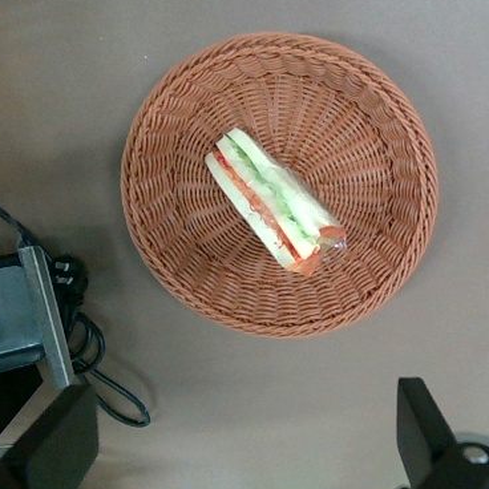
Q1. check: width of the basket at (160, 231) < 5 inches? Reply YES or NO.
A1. NO

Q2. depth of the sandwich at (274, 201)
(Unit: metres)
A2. Estimated at 0.446 metres.

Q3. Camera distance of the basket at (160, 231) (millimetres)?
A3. 506 millimetres from the camera.

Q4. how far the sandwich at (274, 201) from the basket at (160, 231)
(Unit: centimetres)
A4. The distance is about 13.6 centimetres.

